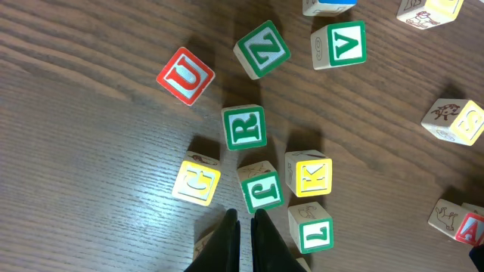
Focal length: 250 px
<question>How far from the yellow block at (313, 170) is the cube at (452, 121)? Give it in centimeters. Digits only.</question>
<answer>12.9</answer>
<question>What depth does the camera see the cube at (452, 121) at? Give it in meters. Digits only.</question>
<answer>0.206</answer>
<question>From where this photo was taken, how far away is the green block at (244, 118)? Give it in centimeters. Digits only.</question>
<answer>18.0</answer>
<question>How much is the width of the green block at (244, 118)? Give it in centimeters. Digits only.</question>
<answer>3.1</answer>
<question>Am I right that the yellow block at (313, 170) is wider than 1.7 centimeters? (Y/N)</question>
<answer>Y.</answer>
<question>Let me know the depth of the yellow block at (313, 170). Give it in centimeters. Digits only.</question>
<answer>19.5</answer>
